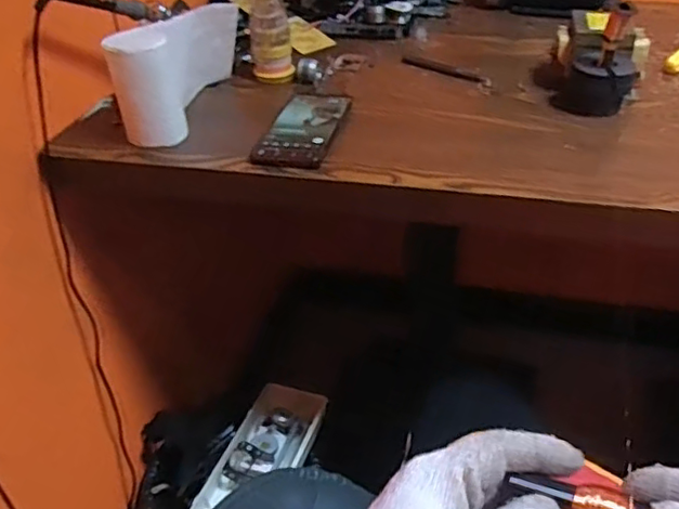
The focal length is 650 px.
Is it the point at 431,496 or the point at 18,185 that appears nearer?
the point at 431,496

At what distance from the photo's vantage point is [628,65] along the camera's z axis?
2.297 feet

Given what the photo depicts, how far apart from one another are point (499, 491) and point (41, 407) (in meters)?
0.608

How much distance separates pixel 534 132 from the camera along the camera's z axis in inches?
27.41

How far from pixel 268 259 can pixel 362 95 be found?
527 mm

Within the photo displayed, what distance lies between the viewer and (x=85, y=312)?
2.581 feet

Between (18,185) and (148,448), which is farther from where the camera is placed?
(148,448)

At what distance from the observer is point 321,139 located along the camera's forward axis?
67.3 cm

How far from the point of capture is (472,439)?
0.355 m

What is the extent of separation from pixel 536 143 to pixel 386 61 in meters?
0.263

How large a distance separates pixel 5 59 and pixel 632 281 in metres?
1.004

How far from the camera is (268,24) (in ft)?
2.538

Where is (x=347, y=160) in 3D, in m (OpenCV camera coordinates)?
(0.009, -0.092, 0.648)

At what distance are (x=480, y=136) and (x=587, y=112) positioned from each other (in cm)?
13.3

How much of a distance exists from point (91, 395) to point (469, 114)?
568mm

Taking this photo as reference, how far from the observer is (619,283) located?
3.755ft

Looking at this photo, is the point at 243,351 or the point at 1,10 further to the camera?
the point at 243,351

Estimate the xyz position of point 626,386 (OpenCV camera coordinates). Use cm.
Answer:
(55.1, 25.2, 120.7)

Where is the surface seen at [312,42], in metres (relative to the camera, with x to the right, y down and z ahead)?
(-0.035, -0.289, 0.909)

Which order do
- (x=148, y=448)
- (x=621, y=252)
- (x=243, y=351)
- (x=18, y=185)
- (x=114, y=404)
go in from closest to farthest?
1. (x=18, y=185)
2. (x=114, y=404)
3. (x=148, y=448)
4. (x=621, y=252)
5. (x=243, y=351)

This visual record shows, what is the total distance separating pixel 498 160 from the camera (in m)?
0.661

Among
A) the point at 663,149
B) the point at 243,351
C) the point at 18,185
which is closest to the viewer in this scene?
the point at 663,149

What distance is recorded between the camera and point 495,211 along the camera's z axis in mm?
1144
